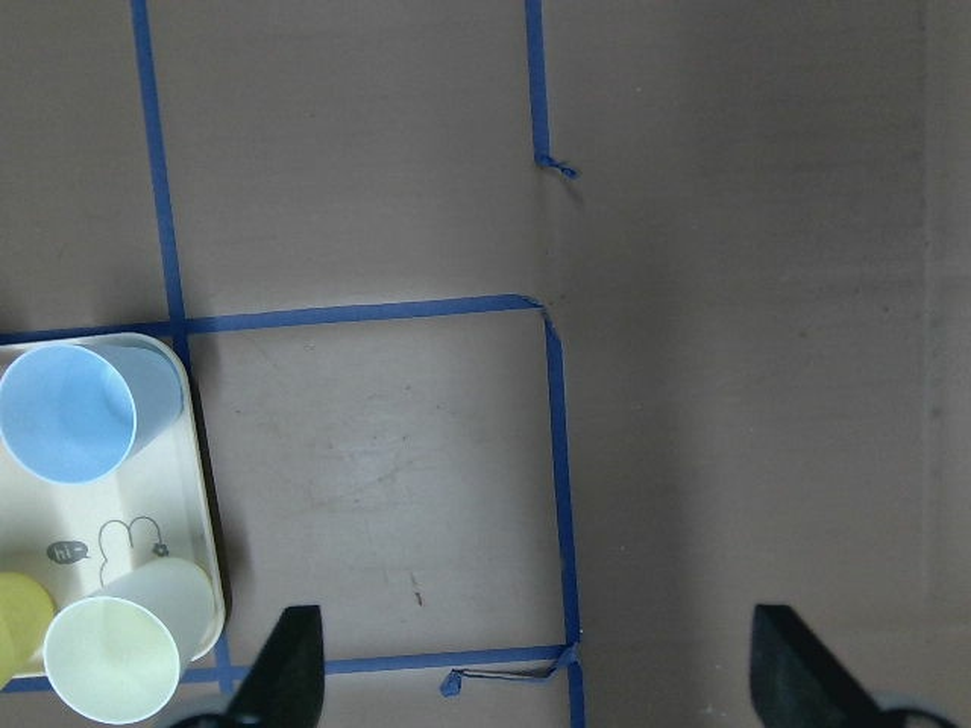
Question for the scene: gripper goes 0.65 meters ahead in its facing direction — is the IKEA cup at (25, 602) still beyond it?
No
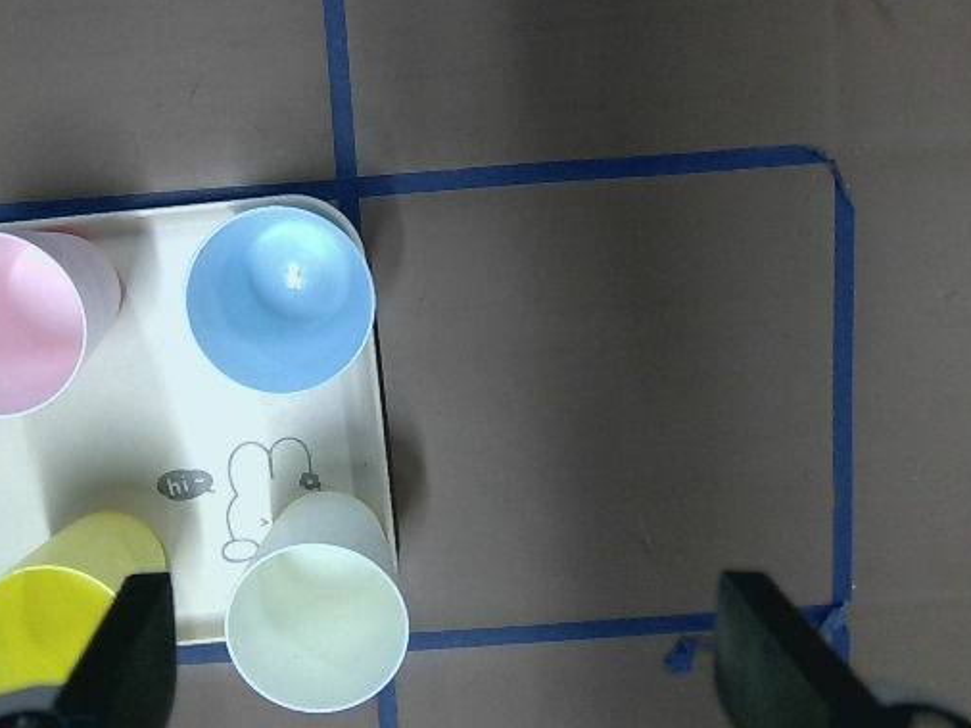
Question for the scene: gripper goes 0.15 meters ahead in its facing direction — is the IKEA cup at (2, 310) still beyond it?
Yes
